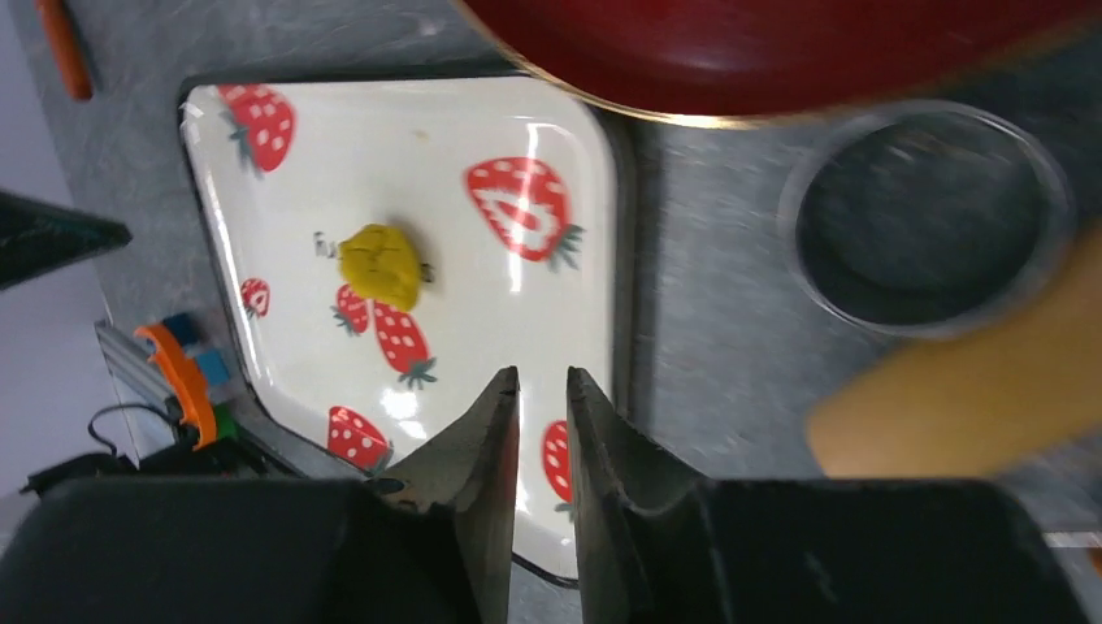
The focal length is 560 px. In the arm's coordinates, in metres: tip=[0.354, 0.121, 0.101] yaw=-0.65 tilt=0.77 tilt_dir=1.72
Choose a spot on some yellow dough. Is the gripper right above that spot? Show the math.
Yellow dough: at (380, 263)
Spot straight below the gripper: (682, 284)
Gap right in the picture ≈ -0.148 m
Gap up in the picture ≈ -0.009 m (as if seen from straight overhead; perspective puts the point's pixel above the landing spot)
Picture right, in the arm's axes = (cos(yaw), sin(yaw)) = (cos(-0.65), sin(-0.65)) = (0.796, -0.605)
Picture up, in the arm's axes = (-sin(yaw), cos(yaw)) = (0.605, 0.796)
Move = gap right × picture right + gap up × picture up = -0.148 × (0.796, -0.605) + (-0.009) × (0.605, 0.796) = (-0.123, 0.082) m
Target = tip + move = (0.354, 0.121) + (-0.123, 0.082) = (0.231, 0.203) m
Length of the move = √((-0.123)² + 0.082²) = 0.148 m
Lined up (within 0.02 m)? 0.148 ≥ 0.02, so no
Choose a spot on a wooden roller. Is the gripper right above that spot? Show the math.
Wooden roller: at (973, 399)
Spot straight below the gripper: (682, 284)
Gap right in the picture ≈ 0.095 m
Gap up in the picture ≈ -0.003 m
Picture right, in the arm's axes = (cos(yaw), sin(yaw)) = (cos(-0.65), sin(-0.65)) = (0.796, -0.605)
Picture up, in the arm's axes = (-sin(yaw), cos(yaw)) = (0.605, 0.796)
Move = gap right × picture right + gap up × picture up = 0.095 × (0.796, -0.605) + (-0.003) × (0.605, 0.796) = (0.074, -0.060) m
Target = tip + move = (0.354, 0.121) + (0.074, -0.060) = (0.428, 0.061) m
Length of the move = √(0.074² + (-0.060)²) = 0.095 m
Lined up (within 0.02 m)? 0.095 ≥ 0.02, so no
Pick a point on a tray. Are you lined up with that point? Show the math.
Tray: at (468, 161)
Spot straight below the gripper: (682, 284)
Gap right in the picture ≈ -0.106 m
Gap up in the picture ≈ 0.041 m
Picture right, in the arm's axes = (cos(yaw), sin(yaw)) = (cos(-0.65), sin(-0.65)) = (0.796, -0.605)
Picture up, in the arm's axes = (-sin(yaw), cos(yaw)) = (0.605, 0.796)
Move = gap right × picture right + gap up × picture up = -0.106 × (0.796, -0.605) + 0.041 × (0.605, 0.796) = (-0.060, 0.097) m
Target = tip + move = (0.354, 0.121) + (-0.060, 0.097) = (0.294, 0.218) m
Length of the move = √((-0.060)² + 0.097²) = 0.114 m
Lined up (within 0.02 m)? 0.114 ≥ 0.02, so no
